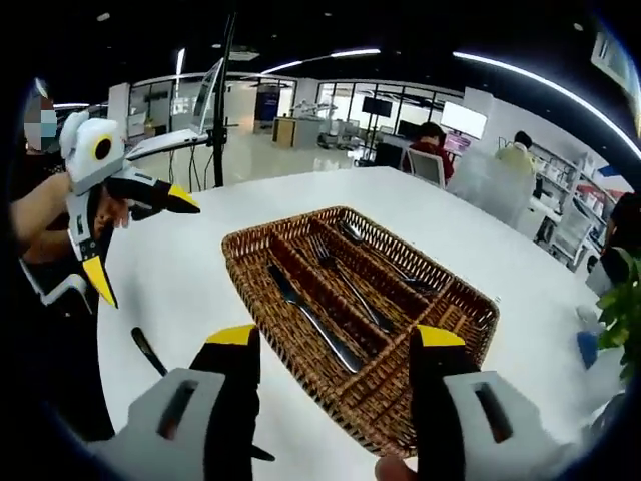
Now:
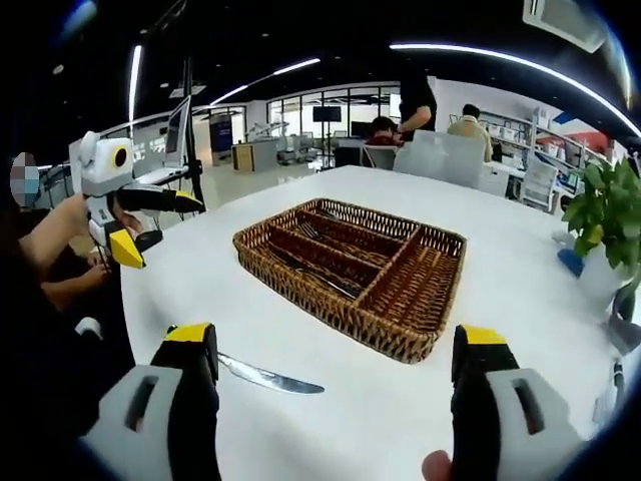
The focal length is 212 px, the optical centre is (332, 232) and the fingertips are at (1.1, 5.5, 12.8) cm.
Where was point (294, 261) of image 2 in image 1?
[290, 287]
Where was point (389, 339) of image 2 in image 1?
[365, 438]
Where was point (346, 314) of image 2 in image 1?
[324, 394]
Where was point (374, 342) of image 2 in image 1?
[349, 428]
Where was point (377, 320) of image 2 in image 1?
[358, 421]
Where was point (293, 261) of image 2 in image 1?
[288, 287]
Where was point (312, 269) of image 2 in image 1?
[308, 305]
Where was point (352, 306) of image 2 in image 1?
[333, 394]
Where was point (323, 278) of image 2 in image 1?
[315, 323]
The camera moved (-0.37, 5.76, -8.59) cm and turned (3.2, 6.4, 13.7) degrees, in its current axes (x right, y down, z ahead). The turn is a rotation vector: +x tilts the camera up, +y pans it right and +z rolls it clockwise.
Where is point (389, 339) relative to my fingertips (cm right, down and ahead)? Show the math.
In image 1: (365, 438)
Lens distortion: too large to triangulate
Estimated depth: about 19.4 cm
Right of the camera: about 5.9 cm
Down from the camera: about 11.0 cm
Offset = (right, down, depth) - fingertips = (5.9, 11.0, 19.4) - (1.1, 5.5, 12.8) = (4.8, 5.5, 6.6) cm
Would closing now pinch that exact spot? no
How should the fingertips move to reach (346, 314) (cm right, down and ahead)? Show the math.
In image 1: (324, 394)
Lens distortion: too large to triangulate
Estimated depth: about 22.1 cm
Right of the camera: about 1.5 cm
Down from the camera: about 9.0 cm
Offset = (right, down, depth) - fingertips = (1.5, 9.0, 22.1) - (1.1, 5.5, 12.8) = (0.4, 3.5, 9.3) cm
Would closing now pinch that exact spot? no
